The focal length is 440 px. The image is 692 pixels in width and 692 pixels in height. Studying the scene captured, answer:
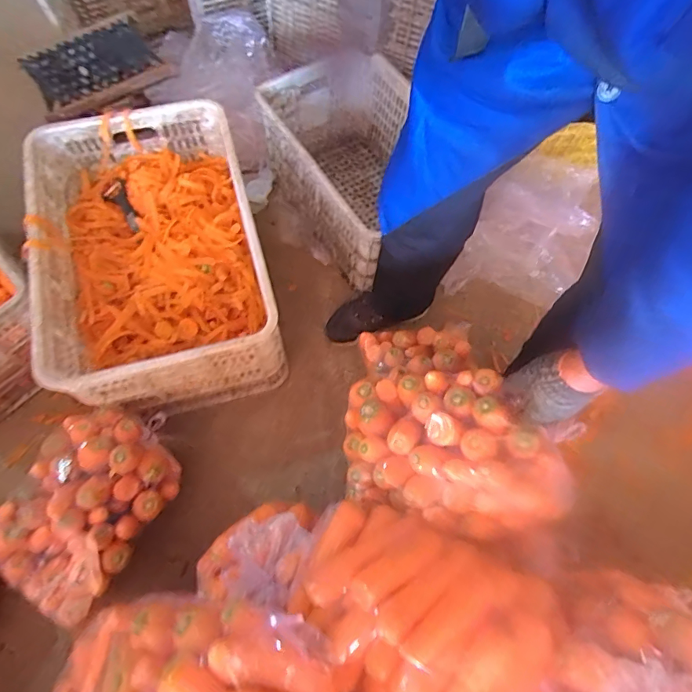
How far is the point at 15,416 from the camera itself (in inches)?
41.90

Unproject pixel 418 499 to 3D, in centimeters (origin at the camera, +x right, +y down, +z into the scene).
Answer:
(10.8, 22.9, 66.0)

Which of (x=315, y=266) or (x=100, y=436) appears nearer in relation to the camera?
(x=100, y=436)

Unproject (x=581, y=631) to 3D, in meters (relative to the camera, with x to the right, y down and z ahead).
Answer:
(0.298, 0.362, 0.559)

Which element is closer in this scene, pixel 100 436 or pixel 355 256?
pixel 100 436

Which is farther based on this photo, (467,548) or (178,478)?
(178,478)

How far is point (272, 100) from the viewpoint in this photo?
3.668ft

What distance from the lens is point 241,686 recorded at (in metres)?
0.449

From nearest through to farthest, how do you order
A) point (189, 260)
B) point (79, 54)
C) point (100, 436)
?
point (100, 436) → point (189, 260) → point (79, 54)

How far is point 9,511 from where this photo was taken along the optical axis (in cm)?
79.8

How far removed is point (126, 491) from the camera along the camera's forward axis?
0.818m

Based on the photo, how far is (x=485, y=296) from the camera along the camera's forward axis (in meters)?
1.184

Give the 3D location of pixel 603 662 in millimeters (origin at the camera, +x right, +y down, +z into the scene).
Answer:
(305, 375, 524)

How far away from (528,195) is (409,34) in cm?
50.1

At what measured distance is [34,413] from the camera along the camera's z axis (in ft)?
3.528

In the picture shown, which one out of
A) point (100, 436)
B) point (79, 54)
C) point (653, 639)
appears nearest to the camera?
point (653, 639)

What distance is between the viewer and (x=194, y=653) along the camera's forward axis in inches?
18.33

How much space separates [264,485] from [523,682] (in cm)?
63.5

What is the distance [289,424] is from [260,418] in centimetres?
7.0

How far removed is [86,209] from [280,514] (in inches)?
33.67

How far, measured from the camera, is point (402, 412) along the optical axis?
0.737 metres

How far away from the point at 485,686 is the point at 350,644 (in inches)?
6.33

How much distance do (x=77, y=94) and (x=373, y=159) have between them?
2.558ft
